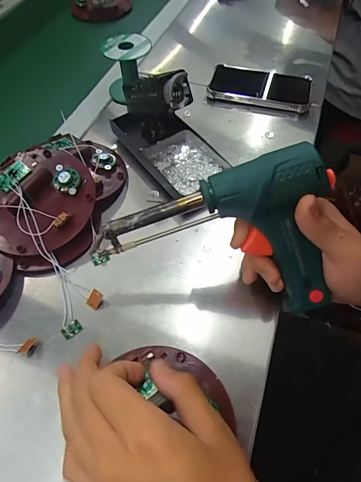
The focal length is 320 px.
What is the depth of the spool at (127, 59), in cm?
47.5
